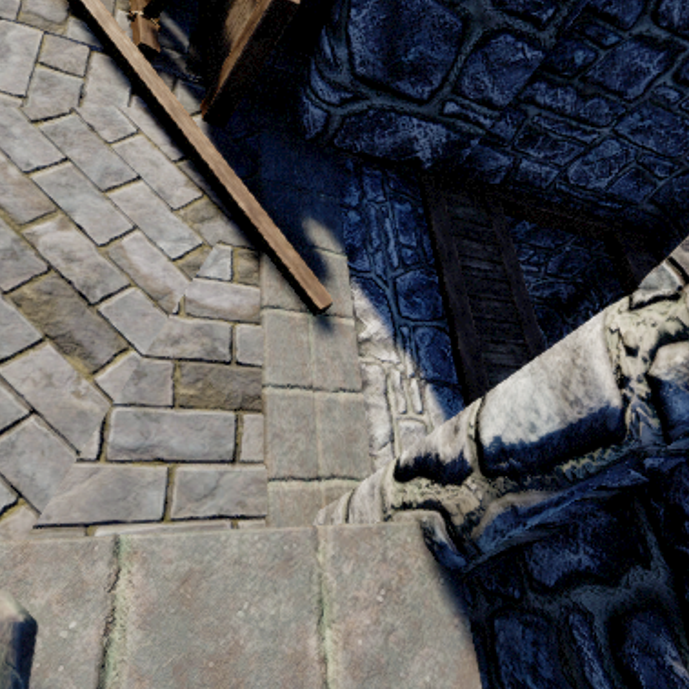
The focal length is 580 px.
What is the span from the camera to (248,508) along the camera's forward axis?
3.07 metres

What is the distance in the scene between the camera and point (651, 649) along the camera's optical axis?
1.60 m

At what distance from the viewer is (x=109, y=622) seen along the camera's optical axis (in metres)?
1.73

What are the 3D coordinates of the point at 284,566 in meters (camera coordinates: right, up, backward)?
(-0.18, -0.71, -1.97)

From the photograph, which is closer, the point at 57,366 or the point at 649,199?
the point at 57,366

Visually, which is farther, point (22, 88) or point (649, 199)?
point (649, 199)

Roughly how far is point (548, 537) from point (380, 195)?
10.9ft

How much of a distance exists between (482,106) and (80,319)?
10.4ft

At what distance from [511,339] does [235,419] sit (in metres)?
2.29

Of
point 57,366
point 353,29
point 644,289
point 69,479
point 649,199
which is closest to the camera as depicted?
point 644,289

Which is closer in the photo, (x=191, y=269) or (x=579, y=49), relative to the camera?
(x=191, y=269)

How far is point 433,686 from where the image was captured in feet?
6.47

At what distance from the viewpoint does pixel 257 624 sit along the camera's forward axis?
73.3 inches

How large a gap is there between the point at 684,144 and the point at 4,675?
5993mm

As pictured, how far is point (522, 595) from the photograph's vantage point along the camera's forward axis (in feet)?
6.89

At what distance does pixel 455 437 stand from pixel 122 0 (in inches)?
173

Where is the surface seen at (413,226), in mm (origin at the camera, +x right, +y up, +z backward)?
(583, 979, -4681)

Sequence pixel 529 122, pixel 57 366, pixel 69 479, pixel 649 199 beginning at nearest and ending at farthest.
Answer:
pixel 69 479
pixel 57 366
pixel 529 122
pixel 649 199

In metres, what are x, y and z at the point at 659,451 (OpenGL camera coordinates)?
(0.82, -0.28, -1.44)

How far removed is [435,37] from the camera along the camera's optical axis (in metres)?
3.77

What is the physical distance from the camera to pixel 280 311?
367cm

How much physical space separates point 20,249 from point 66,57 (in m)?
1.62

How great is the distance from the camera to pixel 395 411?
376cm
